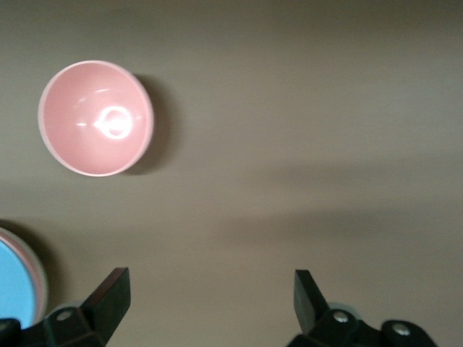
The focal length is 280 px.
Measured across, the pink bowl @ (95,118) comes to 14.0 centimeters.
Seen from the camera, the blue plate @ (14,289) lies at a depth of 39.9 centimeters.
From the viewpoint of this photo, the pink bowl @ (95,118) is 36.7 centimeters away.
